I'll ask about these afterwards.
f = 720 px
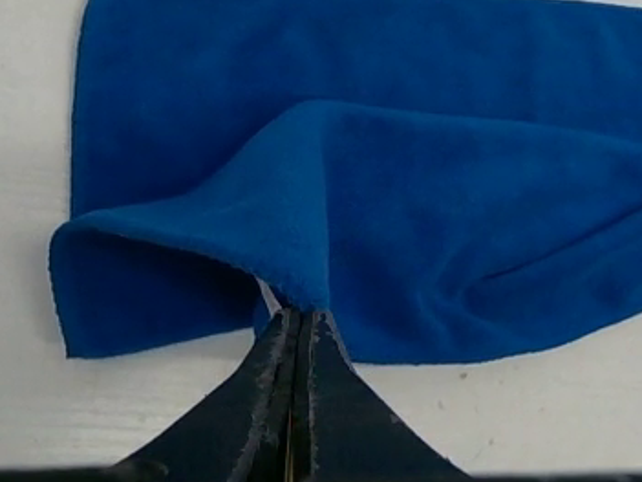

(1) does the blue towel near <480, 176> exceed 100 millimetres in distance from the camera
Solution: yes
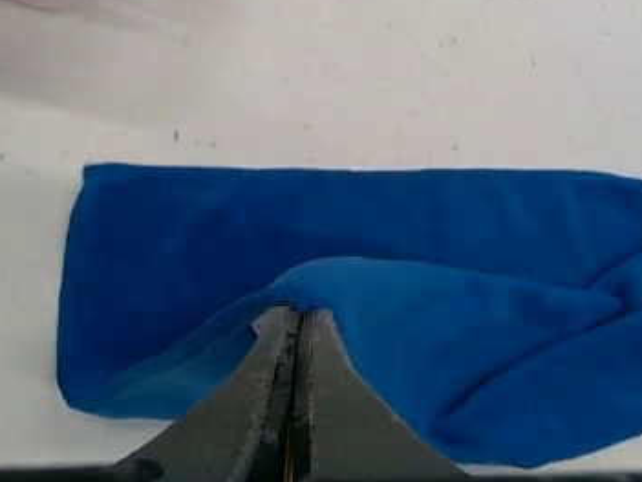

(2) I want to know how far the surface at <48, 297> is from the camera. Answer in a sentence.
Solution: It's about 310 millimetres away.
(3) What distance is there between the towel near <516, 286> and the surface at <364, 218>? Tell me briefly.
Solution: Looks like 94 millimetres.
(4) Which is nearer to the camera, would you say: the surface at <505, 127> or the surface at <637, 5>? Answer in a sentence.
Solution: The surface at <505, 127> is the nearer one.
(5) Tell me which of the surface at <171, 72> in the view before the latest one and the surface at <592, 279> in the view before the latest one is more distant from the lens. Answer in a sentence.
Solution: The surface at <592, 279> in the view before the latest one is further.
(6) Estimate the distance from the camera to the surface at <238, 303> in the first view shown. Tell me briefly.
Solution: Roughly 251 millimetres.
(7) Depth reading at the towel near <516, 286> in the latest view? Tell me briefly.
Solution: 389 millimetres from the camera.
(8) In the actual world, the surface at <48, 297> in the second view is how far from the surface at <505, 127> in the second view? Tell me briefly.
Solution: Just about 269 millimetres.
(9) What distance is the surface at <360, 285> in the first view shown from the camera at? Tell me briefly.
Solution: 274 millimetres, roughly.
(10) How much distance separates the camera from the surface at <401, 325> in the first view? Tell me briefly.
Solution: Close to 278 millimetres.
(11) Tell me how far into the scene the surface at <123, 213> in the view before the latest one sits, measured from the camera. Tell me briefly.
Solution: Depth: 232 millimetres.
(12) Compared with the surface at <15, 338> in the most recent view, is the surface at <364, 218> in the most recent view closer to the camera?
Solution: no
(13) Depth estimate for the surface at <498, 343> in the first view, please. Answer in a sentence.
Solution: I'd estimate 293 millimetres.
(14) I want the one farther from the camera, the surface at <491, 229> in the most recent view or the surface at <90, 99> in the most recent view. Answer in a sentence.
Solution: The surface at <491, 229> in the most recent view, it's more distant.
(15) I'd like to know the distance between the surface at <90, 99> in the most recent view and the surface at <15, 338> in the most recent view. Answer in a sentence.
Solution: That's roughly 111 millimetres.
